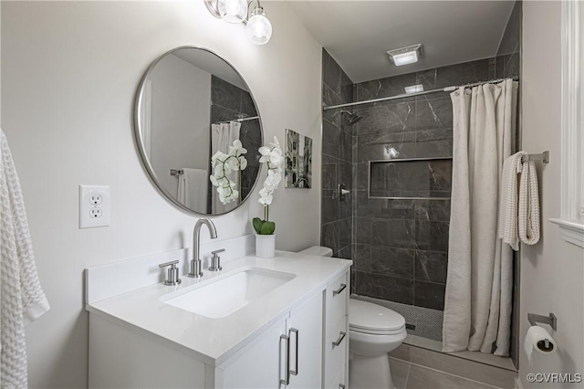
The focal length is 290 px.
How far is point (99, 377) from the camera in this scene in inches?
33.1

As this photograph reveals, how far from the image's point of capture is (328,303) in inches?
46.1

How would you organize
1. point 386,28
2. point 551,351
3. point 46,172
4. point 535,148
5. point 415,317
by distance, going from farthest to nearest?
1. point 415,317
2. point 386,28
3. point 535,148
4. point 551,351
5. point 46,172

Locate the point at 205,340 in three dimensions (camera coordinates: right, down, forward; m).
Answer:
(-0.20, 0.33, 0.66)

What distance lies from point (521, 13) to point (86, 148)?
2493mm

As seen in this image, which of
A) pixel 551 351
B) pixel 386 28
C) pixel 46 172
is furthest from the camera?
pixel 386 28

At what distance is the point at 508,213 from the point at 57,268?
6.52ft

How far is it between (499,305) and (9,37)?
8.99 feet

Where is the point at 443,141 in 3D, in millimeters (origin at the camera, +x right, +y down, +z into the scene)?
(1451, -513, 2742)

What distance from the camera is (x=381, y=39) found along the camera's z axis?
2369 millimetres

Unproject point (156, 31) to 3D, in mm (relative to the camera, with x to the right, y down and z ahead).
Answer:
(-508, -611, 1070)

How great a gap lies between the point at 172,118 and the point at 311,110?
1362 mm

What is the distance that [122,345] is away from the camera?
0.77 metres

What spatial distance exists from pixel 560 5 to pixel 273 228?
156 centimetres

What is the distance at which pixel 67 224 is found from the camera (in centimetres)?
82

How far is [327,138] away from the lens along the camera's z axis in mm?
2553

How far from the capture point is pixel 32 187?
756 mm

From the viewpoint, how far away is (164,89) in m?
1.10

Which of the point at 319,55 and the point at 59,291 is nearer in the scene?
the point at 59,291

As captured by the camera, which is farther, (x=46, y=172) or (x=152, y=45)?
(x=152, y=45)

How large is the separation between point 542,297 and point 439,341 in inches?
43.2

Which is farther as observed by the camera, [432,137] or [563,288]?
[432,137]

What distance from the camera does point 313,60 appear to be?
2.35m
